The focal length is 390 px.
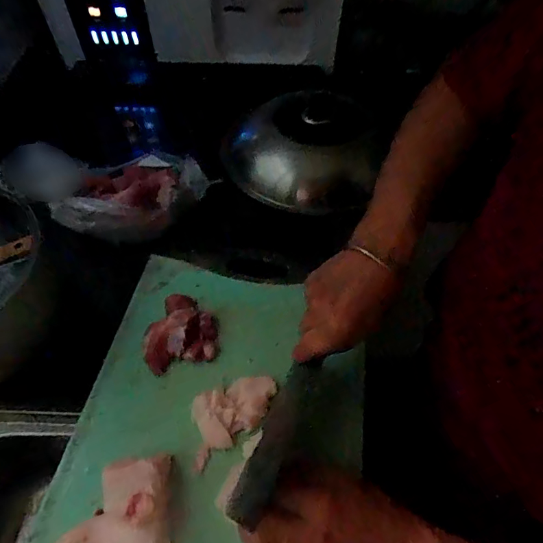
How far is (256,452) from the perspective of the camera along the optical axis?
38.3cm

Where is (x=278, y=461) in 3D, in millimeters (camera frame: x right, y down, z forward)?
(7, 182, 377)

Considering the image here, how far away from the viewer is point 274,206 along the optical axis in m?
0.608

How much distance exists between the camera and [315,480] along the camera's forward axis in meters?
0.361

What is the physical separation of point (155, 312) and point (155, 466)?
0.620 feet

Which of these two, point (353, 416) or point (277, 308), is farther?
point (277, 308)

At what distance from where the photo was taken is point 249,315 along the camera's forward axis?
0.492m

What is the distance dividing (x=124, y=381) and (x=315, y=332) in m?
0.231

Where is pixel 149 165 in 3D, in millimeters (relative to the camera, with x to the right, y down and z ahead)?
(-194, -169, 625)

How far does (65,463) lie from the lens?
395 mm

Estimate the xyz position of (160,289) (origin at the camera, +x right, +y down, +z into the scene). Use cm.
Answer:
(-14.7, 2.4, 51.7)

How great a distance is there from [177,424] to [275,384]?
0.382 feet

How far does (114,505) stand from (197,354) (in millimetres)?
163

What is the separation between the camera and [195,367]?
453mm

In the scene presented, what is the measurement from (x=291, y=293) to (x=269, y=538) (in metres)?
0.270

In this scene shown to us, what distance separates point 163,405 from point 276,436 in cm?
13.4

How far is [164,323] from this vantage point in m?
0.450

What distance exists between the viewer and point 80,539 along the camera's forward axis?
343 mm

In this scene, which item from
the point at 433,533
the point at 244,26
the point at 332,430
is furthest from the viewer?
the point at 244,26

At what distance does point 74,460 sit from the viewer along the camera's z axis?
39.8cm

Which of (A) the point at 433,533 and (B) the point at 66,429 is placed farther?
(B) the point at 66,429

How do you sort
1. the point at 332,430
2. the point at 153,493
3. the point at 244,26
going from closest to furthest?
1. the point at 153,493
2. the point at 332,430
3. the point at 244,26

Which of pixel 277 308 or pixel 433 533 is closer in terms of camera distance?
pixel 433 533
